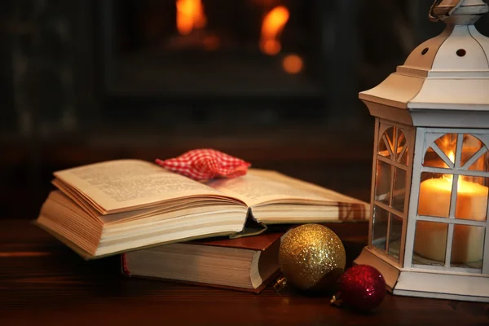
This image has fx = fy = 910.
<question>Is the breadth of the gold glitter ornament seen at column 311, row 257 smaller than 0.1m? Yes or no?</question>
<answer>Yes.</answer>
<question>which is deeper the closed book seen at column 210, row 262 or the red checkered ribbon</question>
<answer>The red checkered ribbon.</answer>
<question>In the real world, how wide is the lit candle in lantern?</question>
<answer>0.066m.</answer>
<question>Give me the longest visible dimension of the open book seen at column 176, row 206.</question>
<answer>0.268m.</answer>
